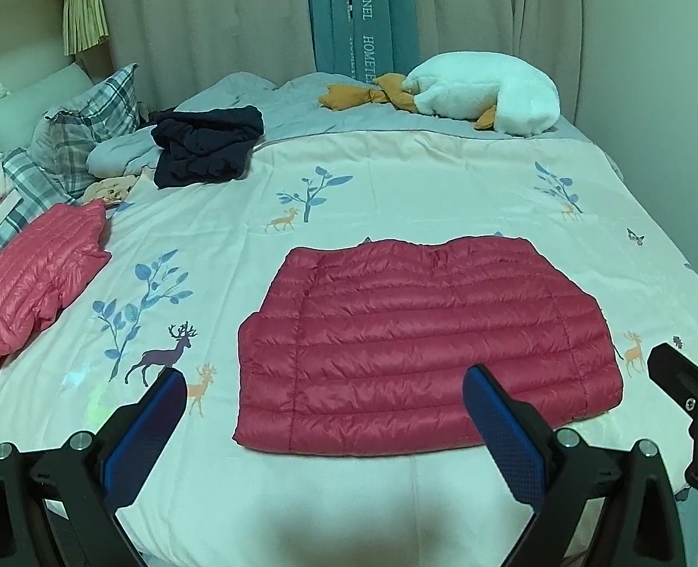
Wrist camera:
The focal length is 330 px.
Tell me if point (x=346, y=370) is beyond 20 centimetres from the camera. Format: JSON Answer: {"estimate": true}
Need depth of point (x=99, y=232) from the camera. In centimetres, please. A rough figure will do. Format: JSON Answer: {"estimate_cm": 59}
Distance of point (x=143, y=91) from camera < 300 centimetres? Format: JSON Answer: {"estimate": true}
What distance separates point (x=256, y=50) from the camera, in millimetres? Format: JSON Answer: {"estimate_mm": 1223}
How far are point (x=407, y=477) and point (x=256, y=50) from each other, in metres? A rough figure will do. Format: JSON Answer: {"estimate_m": 1.64}
